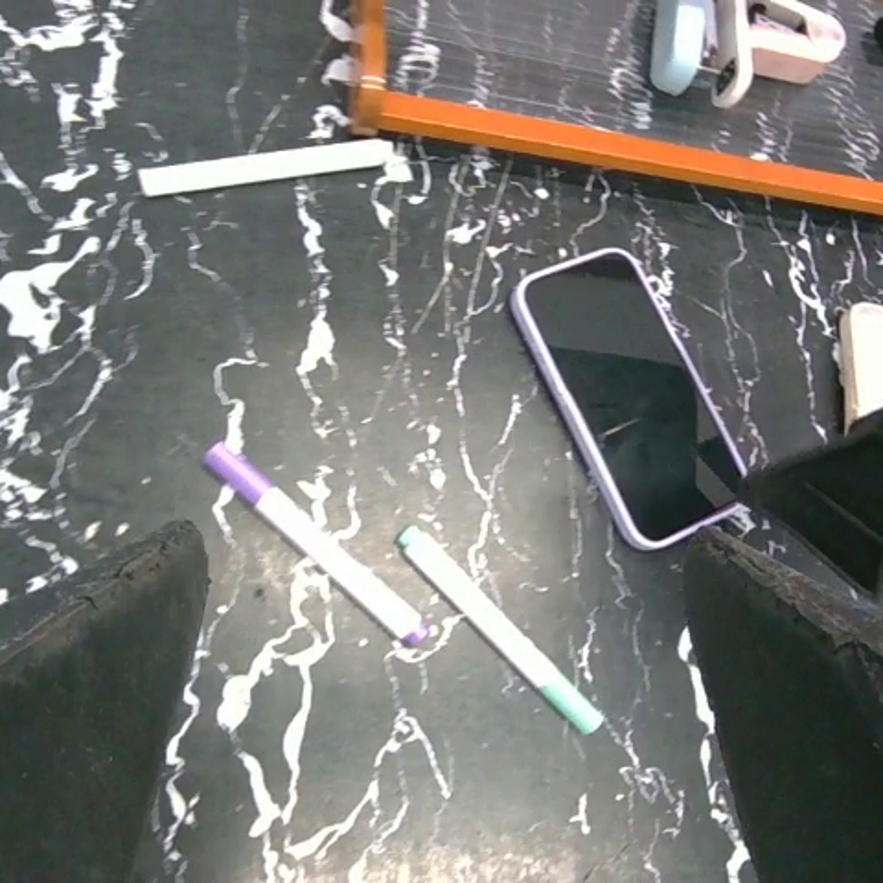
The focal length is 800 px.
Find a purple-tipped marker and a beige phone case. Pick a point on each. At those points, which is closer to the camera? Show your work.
Purple-tipped marker: at (238, 473), depth: about 34.2 cm
Beige phone case: at (878, 330), depth: about 46.6 cm
Depths: 34.2 < 46.6
Answer: purple-tipped marker
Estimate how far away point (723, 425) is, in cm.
41.5
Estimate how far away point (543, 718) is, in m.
0.358
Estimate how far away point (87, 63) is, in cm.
37.9
